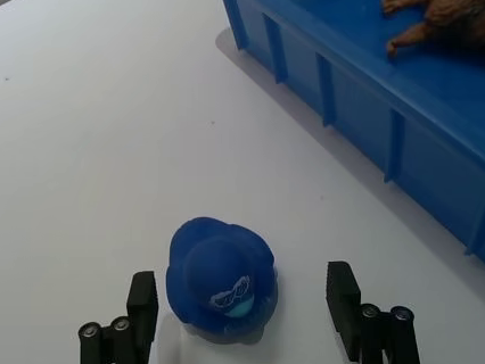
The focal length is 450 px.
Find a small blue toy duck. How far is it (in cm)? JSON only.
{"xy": [221, 276], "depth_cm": 15.3}
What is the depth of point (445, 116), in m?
0.138
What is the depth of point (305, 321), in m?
0.177
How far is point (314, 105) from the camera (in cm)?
24.2
